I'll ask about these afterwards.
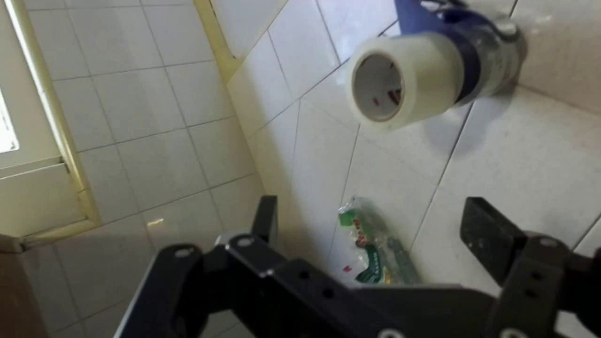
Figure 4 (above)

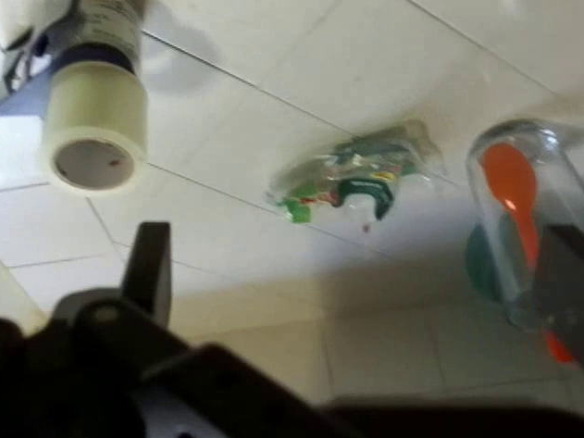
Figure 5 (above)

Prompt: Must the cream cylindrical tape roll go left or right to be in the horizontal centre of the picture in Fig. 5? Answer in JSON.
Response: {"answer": "right"}

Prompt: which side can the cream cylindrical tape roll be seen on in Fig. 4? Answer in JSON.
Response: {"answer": "right"}

